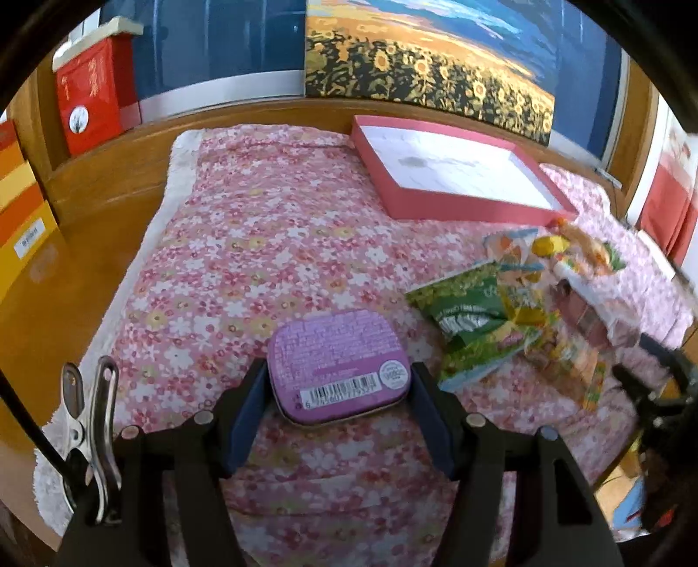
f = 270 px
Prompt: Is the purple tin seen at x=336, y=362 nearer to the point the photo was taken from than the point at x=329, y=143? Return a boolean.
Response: true

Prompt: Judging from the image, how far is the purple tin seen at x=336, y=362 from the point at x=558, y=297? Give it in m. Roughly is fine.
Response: 0.18 metres

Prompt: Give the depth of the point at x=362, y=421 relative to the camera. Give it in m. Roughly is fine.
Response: 0.10 metres

